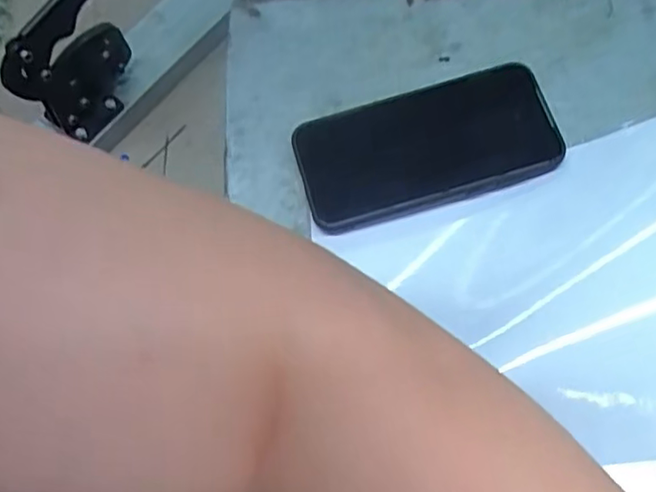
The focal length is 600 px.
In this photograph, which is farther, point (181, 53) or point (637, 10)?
point (181, 53)

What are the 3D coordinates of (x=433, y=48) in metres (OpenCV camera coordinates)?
(0.074, -0.139, 0.420)

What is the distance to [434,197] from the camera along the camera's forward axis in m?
0.373

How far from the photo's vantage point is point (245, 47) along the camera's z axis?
41.6 centimetres

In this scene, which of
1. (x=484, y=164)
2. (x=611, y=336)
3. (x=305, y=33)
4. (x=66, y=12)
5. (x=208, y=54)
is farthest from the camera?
(x=208, y=54)

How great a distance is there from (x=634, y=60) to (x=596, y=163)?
9.4 cm

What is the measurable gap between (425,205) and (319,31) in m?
0.147

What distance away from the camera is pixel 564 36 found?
0.430 meters

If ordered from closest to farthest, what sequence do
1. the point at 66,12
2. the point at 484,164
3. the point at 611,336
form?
the point at 611,336, the point at 484,164, the point at 66,12

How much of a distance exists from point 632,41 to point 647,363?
23.9cm

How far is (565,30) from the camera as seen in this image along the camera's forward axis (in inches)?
17.00

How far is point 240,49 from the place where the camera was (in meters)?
0.416

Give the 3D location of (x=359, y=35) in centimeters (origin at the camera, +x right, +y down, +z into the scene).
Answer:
(2.2, -14.5, 41.4)

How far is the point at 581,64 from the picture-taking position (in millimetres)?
423

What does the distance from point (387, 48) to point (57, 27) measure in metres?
0.499

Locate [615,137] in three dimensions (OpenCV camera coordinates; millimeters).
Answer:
(183, -69, 379)

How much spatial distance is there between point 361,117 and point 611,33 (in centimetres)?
19.8

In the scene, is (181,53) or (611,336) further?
(181,53)

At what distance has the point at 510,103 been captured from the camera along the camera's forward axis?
382mm

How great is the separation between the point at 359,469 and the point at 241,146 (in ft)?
0.886

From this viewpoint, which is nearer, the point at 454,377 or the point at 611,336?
the point at 454,377

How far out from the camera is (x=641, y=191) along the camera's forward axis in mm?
393

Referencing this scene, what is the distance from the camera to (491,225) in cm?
39.2
